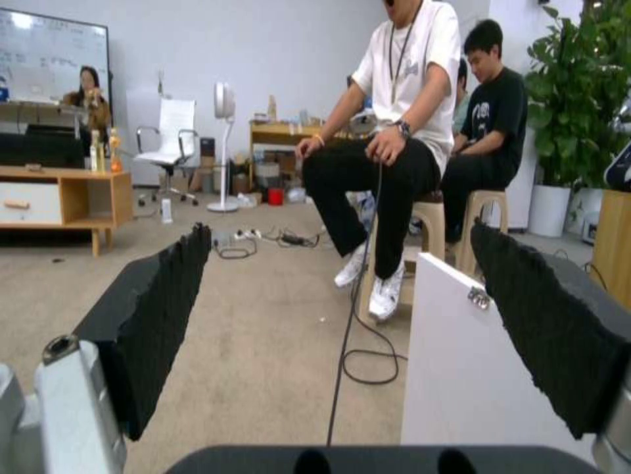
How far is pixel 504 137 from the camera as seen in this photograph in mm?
2091

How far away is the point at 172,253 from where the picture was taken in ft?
0.320

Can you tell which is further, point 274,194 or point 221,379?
point 274,194

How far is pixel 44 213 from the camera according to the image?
193.2 cm

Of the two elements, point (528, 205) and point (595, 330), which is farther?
point (528, 205)

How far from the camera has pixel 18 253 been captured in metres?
2.014

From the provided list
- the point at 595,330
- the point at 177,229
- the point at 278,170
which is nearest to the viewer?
the point at 595,330

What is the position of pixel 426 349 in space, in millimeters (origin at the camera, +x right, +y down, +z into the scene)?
(235, 178, 682)

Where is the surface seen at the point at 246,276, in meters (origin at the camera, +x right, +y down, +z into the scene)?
(-0.409, 0.167, 1.883)

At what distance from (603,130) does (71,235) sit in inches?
196.63

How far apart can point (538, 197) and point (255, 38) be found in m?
4.208

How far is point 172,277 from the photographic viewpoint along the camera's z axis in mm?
94

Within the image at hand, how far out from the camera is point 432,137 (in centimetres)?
136.1

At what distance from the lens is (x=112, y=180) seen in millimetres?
2005

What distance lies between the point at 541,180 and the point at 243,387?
391.8 centimetres

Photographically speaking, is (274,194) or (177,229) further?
(274,194)

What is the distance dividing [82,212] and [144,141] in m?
1.826

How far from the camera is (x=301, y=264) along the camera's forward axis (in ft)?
6.926

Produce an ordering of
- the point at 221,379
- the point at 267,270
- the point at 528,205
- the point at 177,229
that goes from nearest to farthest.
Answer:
the point at 221,379, the point at 267,270, the point at 177,229, the point at 528,205

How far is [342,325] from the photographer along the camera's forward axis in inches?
56.19

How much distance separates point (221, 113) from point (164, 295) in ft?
11.836

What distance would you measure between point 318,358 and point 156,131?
352.0 cm

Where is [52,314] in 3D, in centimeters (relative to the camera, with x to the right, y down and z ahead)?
(-112.2, 24.4, 136.1)
